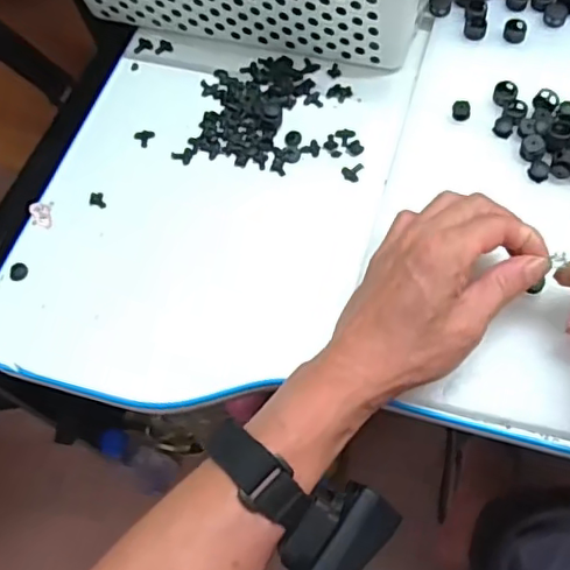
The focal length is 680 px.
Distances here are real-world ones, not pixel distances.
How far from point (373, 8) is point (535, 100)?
0.131 meters

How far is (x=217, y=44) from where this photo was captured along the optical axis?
54.8 cm

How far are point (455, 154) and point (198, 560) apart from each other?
313mm

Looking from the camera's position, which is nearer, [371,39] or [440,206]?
[440,206]

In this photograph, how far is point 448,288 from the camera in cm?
35.0

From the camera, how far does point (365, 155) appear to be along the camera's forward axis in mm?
486

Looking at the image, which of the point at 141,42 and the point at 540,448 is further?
the point at 141,42

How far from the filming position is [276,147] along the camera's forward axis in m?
0.499

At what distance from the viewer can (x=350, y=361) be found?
358 mm

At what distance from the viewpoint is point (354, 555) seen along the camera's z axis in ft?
1.104

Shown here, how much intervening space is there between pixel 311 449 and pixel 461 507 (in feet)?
1.894

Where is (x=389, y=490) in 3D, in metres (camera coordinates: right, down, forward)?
(0.170, 0.327, 1.068)

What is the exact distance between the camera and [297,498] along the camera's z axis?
1.107ft

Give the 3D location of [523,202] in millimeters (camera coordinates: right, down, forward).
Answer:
(164, -57, 449)

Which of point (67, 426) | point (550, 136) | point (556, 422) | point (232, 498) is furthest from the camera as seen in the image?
point (67, 426)

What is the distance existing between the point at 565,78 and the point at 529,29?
51mm

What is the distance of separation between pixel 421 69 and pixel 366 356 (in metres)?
0.260

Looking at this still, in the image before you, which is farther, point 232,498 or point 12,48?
point 12,48

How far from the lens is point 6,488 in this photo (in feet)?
3.624

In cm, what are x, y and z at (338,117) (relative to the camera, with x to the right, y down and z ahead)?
(4.1, -12.5, 50.4)

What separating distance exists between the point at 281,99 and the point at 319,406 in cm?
26.1

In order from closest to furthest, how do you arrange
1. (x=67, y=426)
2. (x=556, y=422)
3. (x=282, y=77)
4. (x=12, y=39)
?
1. (x=556, y=422)
2. (x=282, y=77)
3. (x=12, y=39)
4. (x=67, y=426)

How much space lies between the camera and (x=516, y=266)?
369 millimetres
